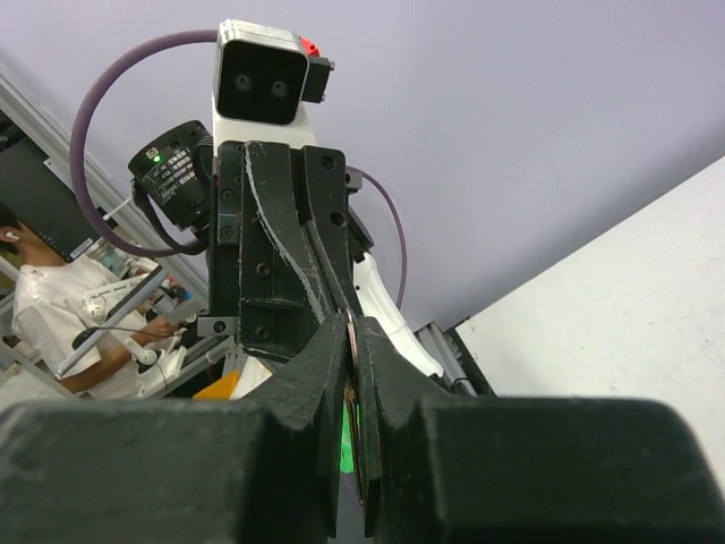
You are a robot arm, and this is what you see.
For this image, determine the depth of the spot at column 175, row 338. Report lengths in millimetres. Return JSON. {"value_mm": 1528}
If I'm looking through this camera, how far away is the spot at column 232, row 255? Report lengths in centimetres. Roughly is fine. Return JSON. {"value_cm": 22}
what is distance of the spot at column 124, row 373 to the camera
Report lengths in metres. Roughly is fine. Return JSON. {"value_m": 1.48}
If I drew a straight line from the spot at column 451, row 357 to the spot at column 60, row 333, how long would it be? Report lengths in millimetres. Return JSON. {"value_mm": 1179}
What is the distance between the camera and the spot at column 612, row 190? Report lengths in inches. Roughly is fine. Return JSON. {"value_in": 33}
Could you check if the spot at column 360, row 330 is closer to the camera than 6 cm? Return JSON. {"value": false}
